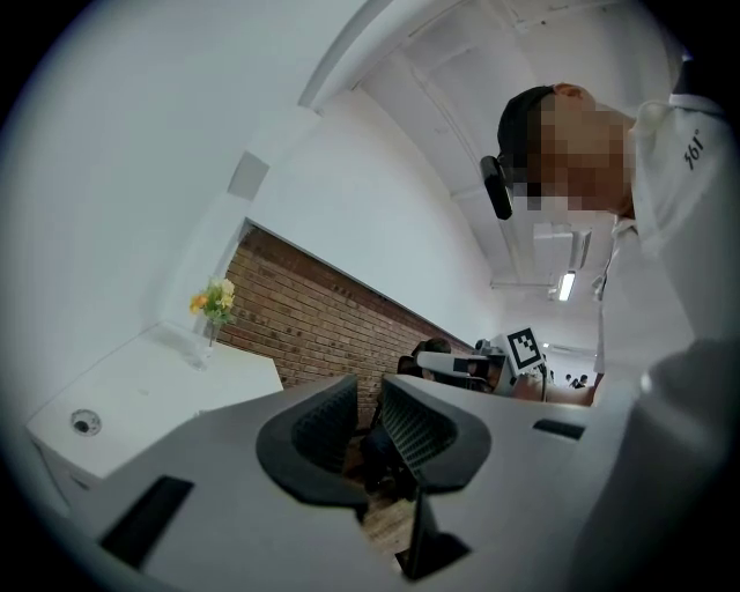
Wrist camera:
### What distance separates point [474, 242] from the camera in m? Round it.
2.4 meters.

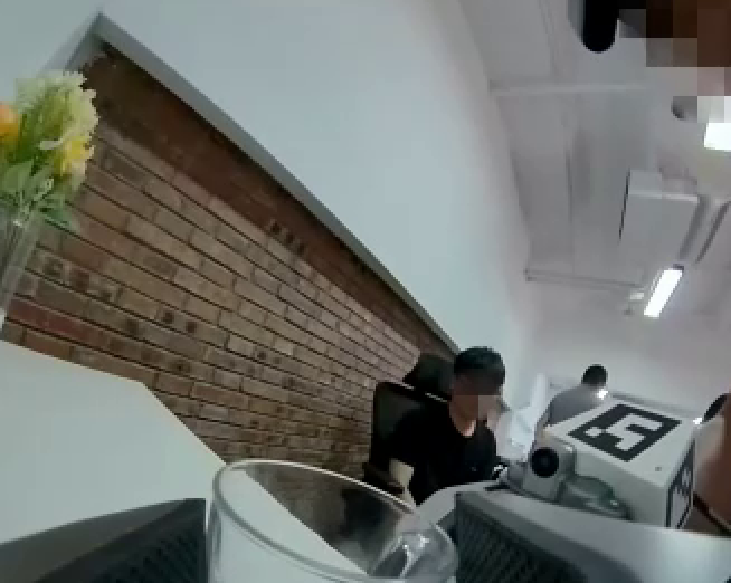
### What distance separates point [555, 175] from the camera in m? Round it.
2.6 meters.

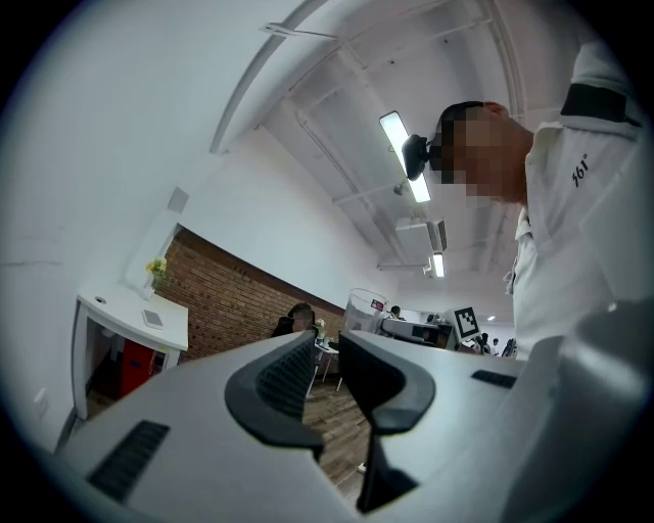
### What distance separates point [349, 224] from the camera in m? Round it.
2.9 meters.

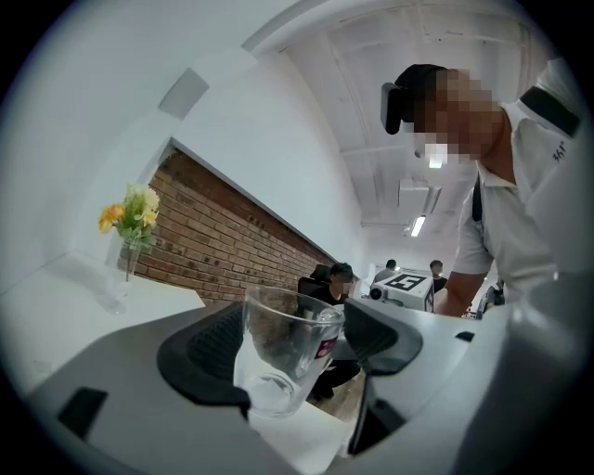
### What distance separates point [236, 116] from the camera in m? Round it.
0.7 meters.

